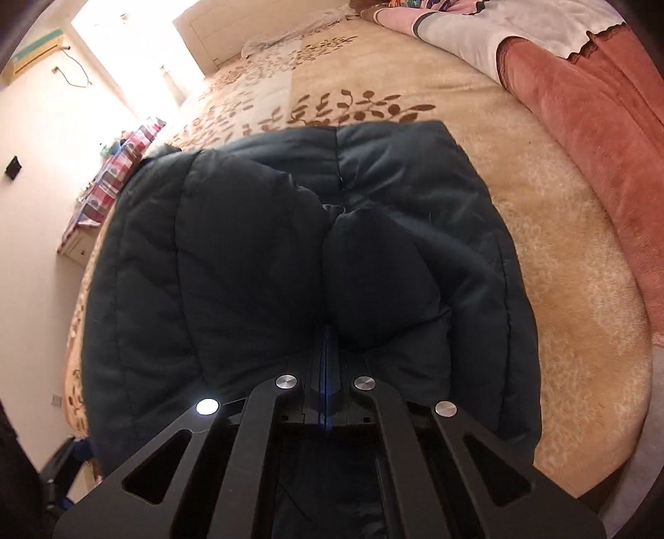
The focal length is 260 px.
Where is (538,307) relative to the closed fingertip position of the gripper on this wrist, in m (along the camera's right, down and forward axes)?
(0.141, -0.012, 0.001)

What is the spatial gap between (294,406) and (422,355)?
0.195 feet

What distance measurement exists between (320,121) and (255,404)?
0.35 meters

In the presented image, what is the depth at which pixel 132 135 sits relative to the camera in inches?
50.15

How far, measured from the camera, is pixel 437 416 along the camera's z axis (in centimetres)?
5.9

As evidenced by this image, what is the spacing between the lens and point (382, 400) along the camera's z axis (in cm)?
6.8

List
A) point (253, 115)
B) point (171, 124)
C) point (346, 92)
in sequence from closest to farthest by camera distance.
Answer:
point (346, 92)
point (253, 115)
point (171, 124)

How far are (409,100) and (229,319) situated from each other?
0.34 m

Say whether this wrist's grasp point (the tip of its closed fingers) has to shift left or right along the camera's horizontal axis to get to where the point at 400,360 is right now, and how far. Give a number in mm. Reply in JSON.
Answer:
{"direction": "right", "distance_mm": 30}

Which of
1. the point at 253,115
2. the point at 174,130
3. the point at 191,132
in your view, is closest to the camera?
the point at 253,115

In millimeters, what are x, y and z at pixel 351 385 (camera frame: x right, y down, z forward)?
(7, 36, 77)

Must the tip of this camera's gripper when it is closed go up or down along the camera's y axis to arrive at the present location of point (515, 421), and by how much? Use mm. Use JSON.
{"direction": "down", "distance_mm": 28}

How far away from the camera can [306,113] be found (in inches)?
13.44

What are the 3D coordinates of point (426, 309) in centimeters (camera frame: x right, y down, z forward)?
(4.1, 1.6, 10.3)

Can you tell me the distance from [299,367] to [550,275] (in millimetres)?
180

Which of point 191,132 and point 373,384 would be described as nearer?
point 373,384

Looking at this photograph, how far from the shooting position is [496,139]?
202 mm

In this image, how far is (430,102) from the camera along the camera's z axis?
26.0cm

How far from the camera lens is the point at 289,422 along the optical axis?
0.213 feet

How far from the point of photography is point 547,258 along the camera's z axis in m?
0.14

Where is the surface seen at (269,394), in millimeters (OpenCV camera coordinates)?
(-19, 38, 71)

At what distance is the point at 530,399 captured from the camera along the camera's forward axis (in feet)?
0.25

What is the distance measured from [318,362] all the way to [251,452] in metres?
0.05

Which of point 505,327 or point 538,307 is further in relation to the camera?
point 538,307

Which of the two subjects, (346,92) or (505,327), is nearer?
(505,327)

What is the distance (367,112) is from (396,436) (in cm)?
34.6

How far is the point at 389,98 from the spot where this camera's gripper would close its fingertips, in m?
0.33
